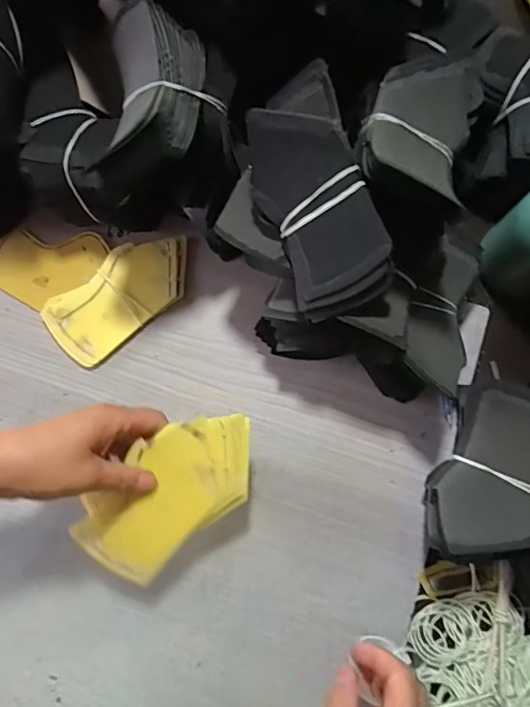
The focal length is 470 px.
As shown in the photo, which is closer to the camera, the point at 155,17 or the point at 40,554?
the point at 155,17

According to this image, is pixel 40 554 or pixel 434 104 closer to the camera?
pixel 434 104

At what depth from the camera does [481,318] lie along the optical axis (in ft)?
1.504

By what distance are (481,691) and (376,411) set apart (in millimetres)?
243

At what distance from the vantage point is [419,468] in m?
0.433

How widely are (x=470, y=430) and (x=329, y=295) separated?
0.550 feet

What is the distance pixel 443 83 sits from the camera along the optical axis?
35.1cm

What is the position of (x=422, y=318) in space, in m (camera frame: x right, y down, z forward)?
(0.131, -0.029, 0.392)

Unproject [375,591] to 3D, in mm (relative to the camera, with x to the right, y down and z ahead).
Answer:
(98, 210, 416)

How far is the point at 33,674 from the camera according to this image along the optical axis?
413mm

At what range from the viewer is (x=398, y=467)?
17.13 inches

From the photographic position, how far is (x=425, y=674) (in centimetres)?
40.2

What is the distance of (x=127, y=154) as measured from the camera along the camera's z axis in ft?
1.087

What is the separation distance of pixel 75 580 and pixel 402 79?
1.629ft

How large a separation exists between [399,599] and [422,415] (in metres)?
0.164

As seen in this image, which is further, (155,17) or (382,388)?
(382,388)

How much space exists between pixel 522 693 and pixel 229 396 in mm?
345

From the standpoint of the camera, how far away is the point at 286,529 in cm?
43.0

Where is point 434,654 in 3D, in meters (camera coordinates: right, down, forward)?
(0.146, 0.259, 0.405)

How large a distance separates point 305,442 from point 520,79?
380mm

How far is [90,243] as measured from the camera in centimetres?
48.9
